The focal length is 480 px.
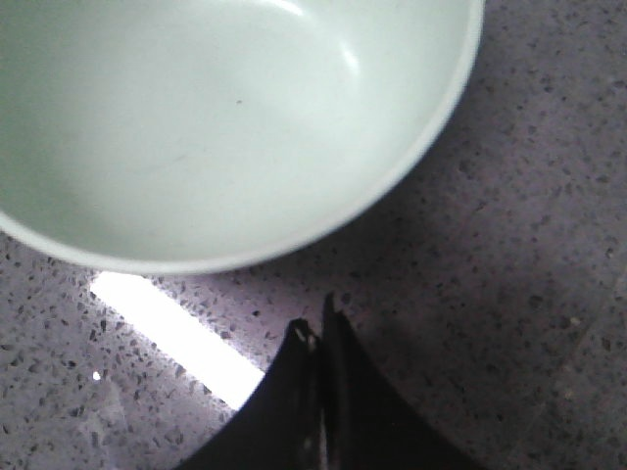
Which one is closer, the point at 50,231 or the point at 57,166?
the point at 50,231

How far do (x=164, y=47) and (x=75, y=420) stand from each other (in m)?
0.120

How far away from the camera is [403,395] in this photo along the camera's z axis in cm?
13.9

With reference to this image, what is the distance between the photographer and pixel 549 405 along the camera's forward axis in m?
0.136

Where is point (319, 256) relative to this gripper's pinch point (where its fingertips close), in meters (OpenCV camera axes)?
(0.000, -0.022, 0.034)

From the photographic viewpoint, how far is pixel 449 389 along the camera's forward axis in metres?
0.139

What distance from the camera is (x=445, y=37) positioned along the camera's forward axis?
10.8 centimetres

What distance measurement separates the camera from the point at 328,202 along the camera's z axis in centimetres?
13.9

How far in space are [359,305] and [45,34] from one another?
123 millimetres

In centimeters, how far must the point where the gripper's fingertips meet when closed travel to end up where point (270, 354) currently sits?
3.2

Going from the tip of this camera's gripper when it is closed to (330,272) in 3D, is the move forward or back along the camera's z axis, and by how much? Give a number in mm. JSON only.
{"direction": "forward", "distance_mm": 33}

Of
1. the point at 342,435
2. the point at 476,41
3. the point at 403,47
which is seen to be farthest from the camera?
the point at 403,47

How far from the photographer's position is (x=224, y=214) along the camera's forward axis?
0.145 meters

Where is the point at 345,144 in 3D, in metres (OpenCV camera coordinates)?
(0.011, -0.025, 0.152)

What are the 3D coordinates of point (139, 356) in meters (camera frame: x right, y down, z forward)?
(-0.051, 0.040, 0.146)

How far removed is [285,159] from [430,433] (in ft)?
0.336

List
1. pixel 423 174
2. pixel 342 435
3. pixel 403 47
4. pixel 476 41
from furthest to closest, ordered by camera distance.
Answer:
pixel 423 174 → pixel 403 47 → pixel 476 41 → pixel 342 435

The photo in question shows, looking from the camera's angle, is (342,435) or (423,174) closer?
(342,435)

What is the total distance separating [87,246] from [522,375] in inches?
4.72

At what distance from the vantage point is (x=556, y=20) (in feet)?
0.548

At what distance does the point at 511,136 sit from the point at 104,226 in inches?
4.98

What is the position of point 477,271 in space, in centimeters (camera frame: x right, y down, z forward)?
(5.1, 1.5, 14.7)

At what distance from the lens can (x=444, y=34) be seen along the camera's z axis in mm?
109

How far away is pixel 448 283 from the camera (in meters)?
0.146

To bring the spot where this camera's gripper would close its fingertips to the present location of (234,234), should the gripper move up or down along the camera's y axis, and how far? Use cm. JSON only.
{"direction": "up", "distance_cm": 2.9}

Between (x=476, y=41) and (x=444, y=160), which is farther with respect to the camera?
(x=444, y=160)
